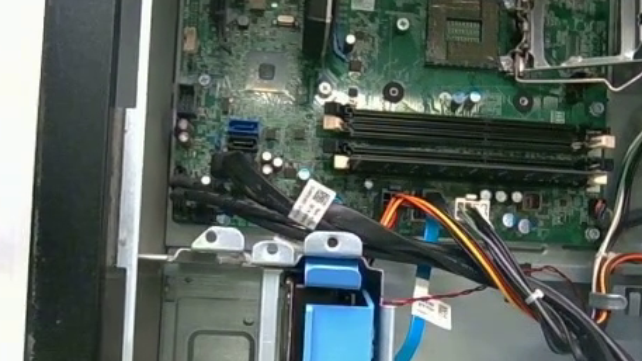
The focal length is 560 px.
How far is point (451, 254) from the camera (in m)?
0.264
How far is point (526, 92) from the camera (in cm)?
31.7
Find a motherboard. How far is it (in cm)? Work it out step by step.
Position in the image: (349, 48)
Edge pixels: (177, 75), (583, 81)
Apparent size = sqrt((583 - 177)**2 + (81 - 75)**2) = 406 px
Real size ~ 22.3 cm
Distance = focal length * real size / apparent size = 560 * 22.3 / 406 = 30.8 cm
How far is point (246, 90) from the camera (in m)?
0.307
